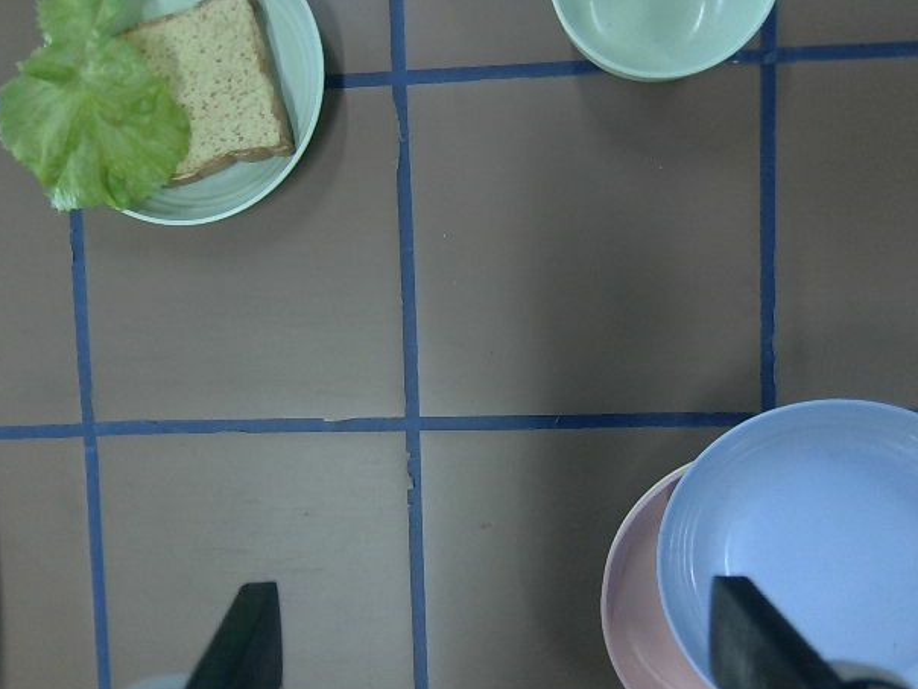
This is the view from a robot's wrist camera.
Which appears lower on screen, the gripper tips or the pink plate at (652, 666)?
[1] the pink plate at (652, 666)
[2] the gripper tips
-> [1]
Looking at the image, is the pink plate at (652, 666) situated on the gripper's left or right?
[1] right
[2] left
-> [1]
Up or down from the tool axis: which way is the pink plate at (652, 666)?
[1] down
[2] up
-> [1]
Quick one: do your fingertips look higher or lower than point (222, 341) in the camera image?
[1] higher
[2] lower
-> [2]
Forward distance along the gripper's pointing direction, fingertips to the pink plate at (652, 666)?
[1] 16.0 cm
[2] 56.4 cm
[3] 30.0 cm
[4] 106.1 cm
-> [3]
